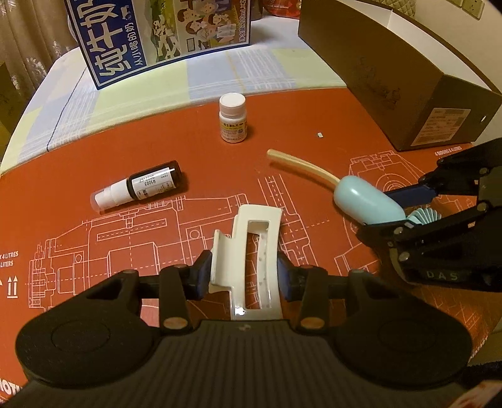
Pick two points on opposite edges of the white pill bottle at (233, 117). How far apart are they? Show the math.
True span ≈ 2.5 cm
Endpoints: (219, 118), (246, 117)
Span in the image = sqrt((246 - 219)^2 + (118 - 117)^2) = 27 px
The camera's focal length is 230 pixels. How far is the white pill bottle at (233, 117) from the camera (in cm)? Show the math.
Depth = focal length * true span / span in the image = 230 * 2.5 / 27 = 21.3 cm
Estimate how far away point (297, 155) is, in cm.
22.6
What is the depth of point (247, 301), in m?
0.146
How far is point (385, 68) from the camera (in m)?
0.206
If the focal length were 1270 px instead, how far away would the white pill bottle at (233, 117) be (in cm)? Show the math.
Depth = focal length * true span / span in the image = 1270 * 2.5 / 27 = 117.6 cm
